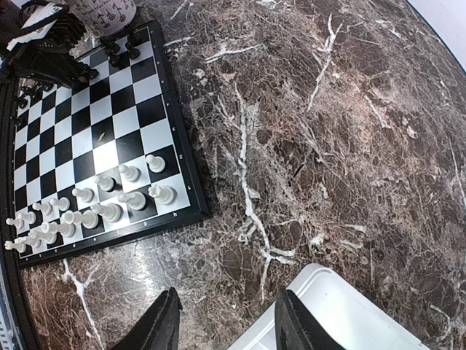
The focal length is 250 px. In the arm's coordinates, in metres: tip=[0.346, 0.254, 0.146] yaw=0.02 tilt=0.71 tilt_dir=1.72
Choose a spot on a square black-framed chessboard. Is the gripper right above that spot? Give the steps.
Square black-framed chessboard: pixel (76, 134)
Going straight down, the gripper lands at: (243, 267)
Gap right in the image ≈ -0.197 m
Gap up in the image ≈ 0.144 m
Image right, in the arm's axes = (cos(yaw), sin(yaw)) = (cos(0.02), sin(0.02)) = (1.000, 0.020)
Image up, in the arm's axes = (-sin(yaw), cos(yaw)) = (-0.020, 1.000)
Move = gap right × image right + gap up × image up = -0.197 × (1.000, 0.020) + 0.144 × (-0.020, 1.000) = (-0.200, 0.140) m
Target = tip + move = (0.346, 0.254) + (-0.200, 0.140) = (0.146, 0.394) m
Length of the move = √((-0.200)² + 0.140²) = 0.244 m
Lined up (within 0.02 m)? 0.244 ≥ 0.02, so no
